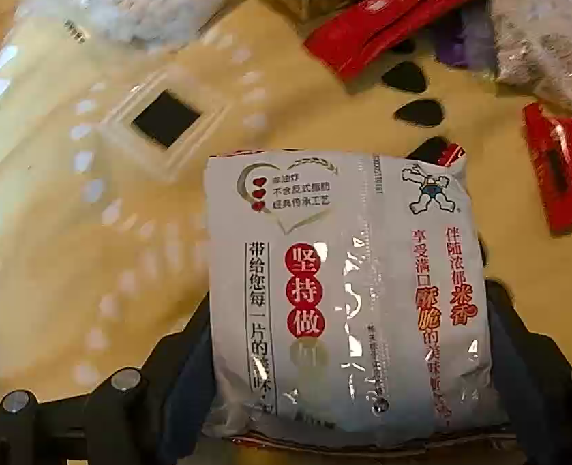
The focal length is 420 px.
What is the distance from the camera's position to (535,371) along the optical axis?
0.067m

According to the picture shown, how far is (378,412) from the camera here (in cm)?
7.9

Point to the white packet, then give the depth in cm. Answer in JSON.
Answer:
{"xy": [343, 299], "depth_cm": 8.5}

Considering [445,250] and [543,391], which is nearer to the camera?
[543,391]

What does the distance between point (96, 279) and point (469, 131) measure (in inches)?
5.49

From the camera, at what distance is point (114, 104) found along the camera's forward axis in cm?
14.5

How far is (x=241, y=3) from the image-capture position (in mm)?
161

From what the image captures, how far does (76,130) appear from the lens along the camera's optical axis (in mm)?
142

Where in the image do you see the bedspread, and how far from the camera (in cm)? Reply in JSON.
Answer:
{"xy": [90, 225], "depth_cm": 13.1}

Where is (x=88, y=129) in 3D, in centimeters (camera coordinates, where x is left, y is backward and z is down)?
(7.5, -14.2, -3.6)

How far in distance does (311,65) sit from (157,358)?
11.9 cm

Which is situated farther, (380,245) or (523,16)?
(523,16)

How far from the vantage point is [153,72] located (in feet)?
0.491

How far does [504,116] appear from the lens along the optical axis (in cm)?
14.1

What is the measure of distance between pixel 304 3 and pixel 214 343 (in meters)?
0.127

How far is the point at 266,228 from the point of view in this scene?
0.091 meters

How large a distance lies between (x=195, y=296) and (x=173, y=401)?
0.171 ft

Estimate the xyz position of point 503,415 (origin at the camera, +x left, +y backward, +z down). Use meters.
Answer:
(-0.046, -0.077, 0.042)
